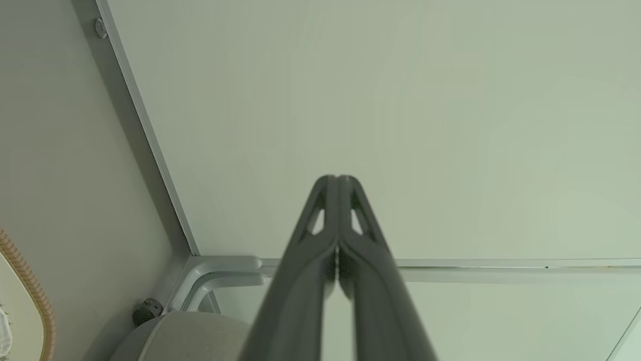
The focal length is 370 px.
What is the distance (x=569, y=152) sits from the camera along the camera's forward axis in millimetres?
681

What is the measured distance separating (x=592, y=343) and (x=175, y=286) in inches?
44.59

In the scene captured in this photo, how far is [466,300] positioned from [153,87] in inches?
34.45

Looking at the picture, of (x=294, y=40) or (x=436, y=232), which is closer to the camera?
(x=294, y=40)

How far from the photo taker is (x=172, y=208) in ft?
3.163

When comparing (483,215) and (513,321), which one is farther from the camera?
(513,321)

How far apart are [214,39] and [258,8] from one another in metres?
0.095

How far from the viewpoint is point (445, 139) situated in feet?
2.290

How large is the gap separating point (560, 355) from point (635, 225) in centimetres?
49.9

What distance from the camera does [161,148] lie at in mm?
767

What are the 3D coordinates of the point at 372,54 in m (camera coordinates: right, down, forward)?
(0.089, -0.213, 0.615)

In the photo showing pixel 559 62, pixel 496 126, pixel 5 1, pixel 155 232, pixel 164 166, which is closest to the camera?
pixel 5 1

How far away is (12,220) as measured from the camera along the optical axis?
53.3 cm

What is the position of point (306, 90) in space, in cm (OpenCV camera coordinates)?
(-2.5, -16.4, 66.5)

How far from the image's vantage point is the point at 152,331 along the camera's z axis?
0.704 m

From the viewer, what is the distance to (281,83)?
66.2 centimetres

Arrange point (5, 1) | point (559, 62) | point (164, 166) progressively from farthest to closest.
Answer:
point (164, 166), point (559, 62), point (5, 1)

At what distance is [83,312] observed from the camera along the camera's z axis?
0.667 m

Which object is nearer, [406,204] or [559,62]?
[559,62]

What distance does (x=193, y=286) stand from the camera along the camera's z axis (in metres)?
0.935

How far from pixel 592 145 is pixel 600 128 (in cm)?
3.6

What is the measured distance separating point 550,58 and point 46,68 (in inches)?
32.17

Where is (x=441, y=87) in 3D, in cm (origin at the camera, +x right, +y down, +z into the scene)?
(21.3, -16.3, 63.7)
